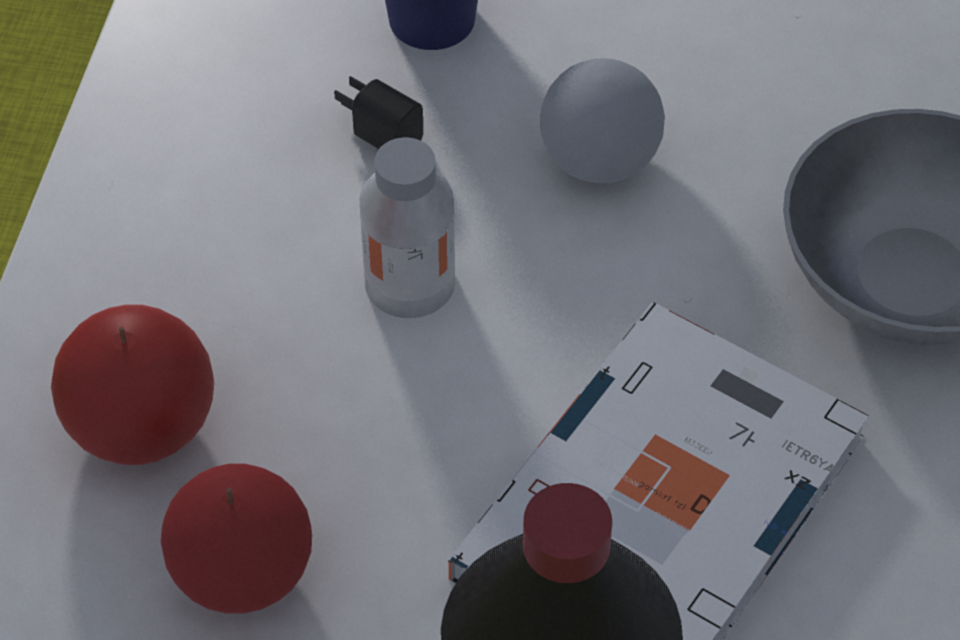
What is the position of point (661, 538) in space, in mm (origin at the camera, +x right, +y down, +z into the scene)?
(86, 104, 1136)

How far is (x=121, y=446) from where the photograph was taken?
3.746 feet

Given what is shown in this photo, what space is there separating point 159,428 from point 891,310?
383 millimetres

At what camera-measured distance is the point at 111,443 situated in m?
1.14

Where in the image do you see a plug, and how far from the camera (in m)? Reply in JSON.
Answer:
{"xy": [382, 113], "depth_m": 1.277}

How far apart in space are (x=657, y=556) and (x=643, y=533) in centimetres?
1.4

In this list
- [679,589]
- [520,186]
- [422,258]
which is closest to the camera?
[679,589]

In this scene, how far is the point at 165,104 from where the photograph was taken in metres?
1.32

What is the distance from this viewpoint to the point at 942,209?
1269mm

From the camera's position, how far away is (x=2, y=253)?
2431mm

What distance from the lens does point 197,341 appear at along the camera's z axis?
1162 mm

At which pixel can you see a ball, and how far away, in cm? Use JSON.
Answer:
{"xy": [602, 120], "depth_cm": 124.0}

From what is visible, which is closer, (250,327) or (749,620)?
(749,620)

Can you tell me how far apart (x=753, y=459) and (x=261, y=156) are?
1.078 ft

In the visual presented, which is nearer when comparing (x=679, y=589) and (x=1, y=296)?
(x=679, y=589)

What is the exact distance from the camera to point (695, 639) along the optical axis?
110.4cm

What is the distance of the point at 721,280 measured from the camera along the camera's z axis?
4.107 feet

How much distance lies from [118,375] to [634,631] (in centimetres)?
38.3

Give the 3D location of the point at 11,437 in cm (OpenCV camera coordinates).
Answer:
(-23.5, 5.9, 119.4)
